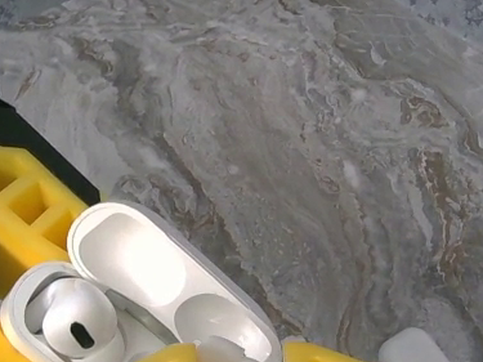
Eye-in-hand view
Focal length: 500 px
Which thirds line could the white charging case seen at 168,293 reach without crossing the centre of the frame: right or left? left
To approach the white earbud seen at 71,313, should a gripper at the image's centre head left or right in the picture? left
